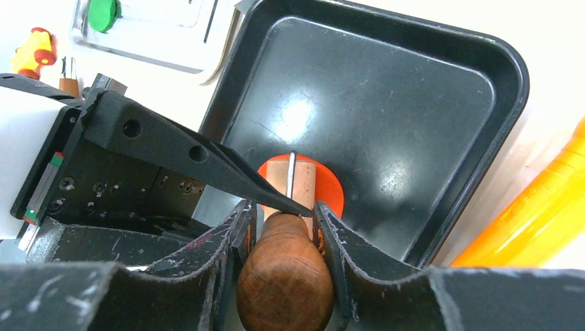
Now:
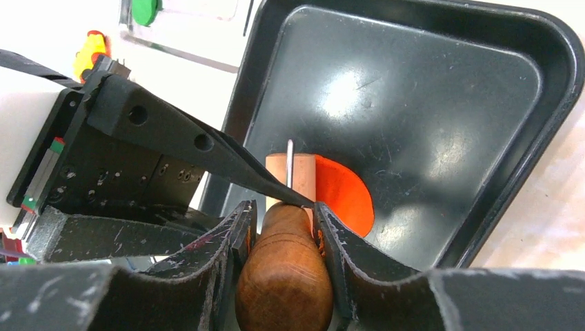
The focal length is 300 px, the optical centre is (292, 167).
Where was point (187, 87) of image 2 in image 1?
[145, 89]
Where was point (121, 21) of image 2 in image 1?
[74, 26]
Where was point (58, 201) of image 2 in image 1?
moved
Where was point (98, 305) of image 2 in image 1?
on the gripper
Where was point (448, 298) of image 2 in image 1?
on the gripper
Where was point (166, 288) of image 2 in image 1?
on the gripper
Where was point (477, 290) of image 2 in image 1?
on the gripper
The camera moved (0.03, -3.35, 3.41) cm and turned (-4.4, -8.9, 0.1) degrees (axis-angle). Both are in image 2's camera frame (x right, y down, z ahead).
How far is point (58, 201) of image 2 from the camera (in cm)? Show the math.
In image 1: it moved, so can't triangulate
Estimated depth ≈ 11.3 cm
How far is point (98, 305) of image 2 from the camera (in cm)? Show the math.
In image 1: it moves with the camera, so can't triangulate
Estimated depth ≈ 3.1 cm
